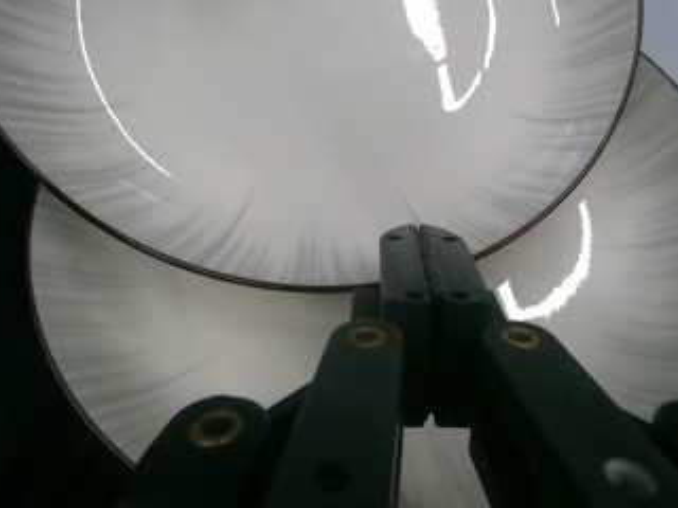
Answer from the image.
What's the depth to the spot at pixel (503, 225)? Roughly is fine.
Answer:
5 inches
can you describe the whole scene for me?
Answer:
two whitish plates with thin dark rims and grey streaks around their edges overlap each other, with bright reflections on their shiny surfaces. a black gripper with its jaws closed reaches in from the bottom of the view. the area at the left is very dark.
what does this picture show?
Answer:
a closed black gripper in front of two overlapping shiny, pale plates with dark rims.
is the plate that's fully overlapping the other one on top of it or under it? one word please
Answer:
on
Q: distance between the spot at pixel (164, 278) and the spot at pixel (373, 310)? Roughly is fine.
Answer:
3 inches
